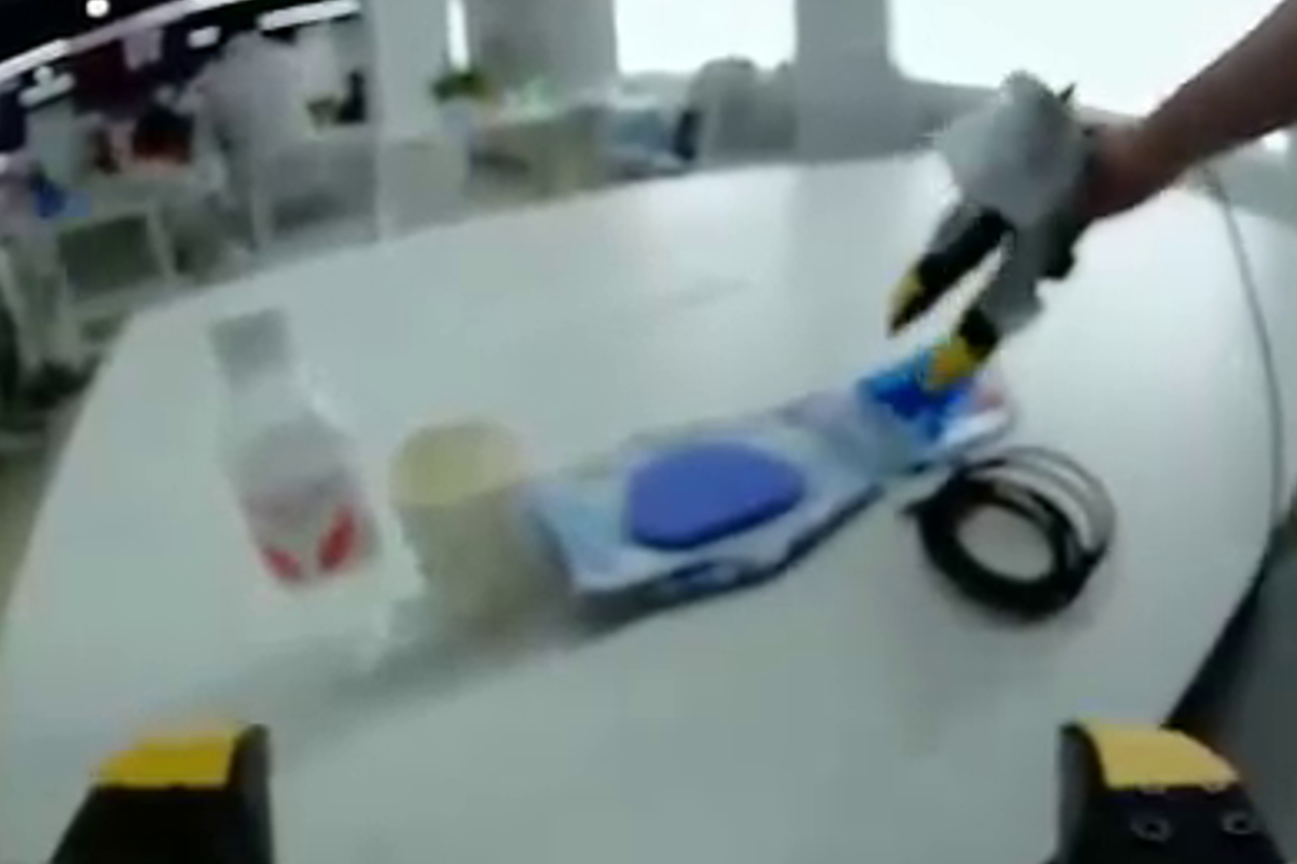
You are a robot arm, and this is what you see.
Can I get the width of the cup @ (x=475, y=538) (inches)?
2.2 in
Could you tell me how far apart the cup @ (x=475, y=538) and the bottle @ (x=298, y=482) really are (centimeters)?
8.3 cm
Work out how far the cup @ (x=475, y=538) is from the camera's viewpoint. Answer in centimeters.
30.5 cm
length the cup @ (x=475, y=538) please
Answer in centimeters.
10.4 cm
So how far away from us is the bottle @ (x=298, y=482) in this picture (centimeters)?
25.6 cm
